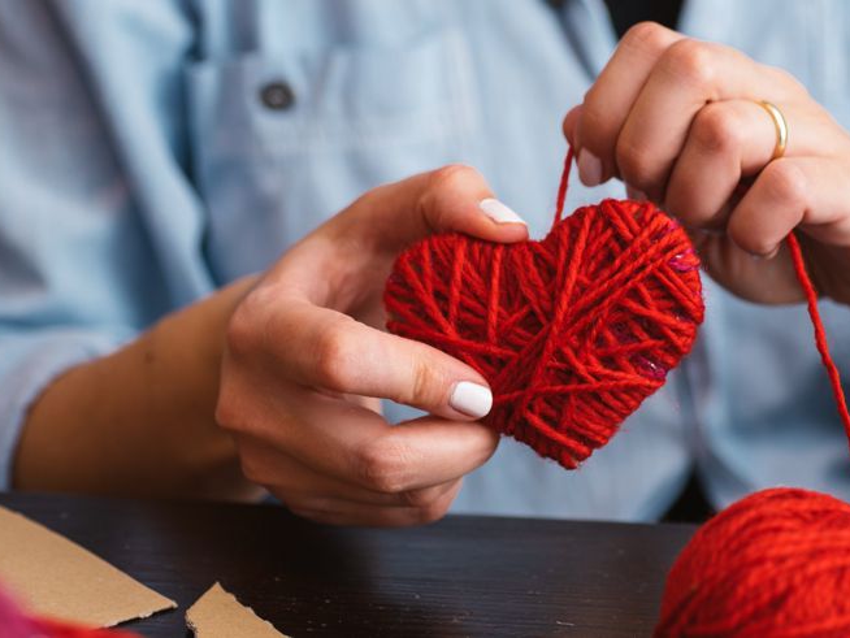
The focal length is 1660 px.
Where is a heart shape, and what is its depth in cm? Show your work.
Pixel: (558, 320)
Opposite edges: (390, 322), (705, 317)
Size in pixels = sqrt((705 - 390)^2 + (322 - 317)^2) = 315 px
Actual size: about 7.7 cm
Depth = focal length * actual size / size in pixels = 1660 * 7.7 / 315 = 40.6 cm
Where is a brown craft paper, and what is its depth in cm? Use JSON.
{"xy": [57, 572], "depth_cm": 43.8}
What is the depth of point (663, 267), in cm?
40.0
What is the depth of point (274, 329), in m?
0.419
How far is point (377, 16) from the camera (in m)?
0.617
